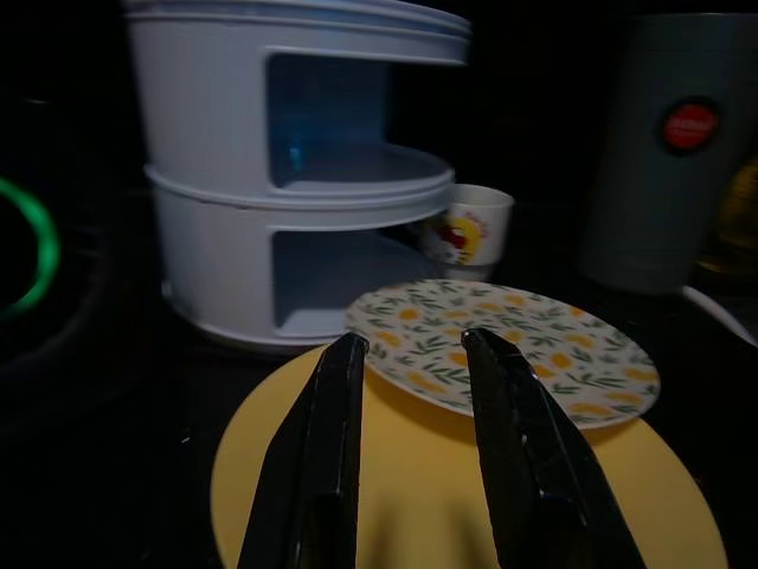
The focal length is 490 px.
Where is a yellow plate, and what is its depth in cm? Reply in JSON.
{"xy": [422, 512], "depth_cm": 20.4}
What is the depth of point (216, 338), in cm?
33.0
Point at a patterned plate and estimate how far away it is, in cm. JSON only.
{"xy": [596, 372], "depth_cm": 28.7}
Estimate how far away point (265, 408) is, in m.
0.245
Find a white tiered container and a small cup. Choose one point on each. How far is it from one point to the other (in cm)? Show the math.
White tiered container: at (262, 94), depth: about 26.3 cm
Small cup: at (464, 237), depth: about 43.1 cm
Offset across the image: about 15.1 cm
Depth offset = 43.1 - 26.3 = 16.8 cm
Distance = sqrt(offset across the image^2 + depth offset^2) = sqrt(15.1^2 + 16.8^2) = 22.6 cm
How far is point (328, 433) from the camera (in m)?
0.074
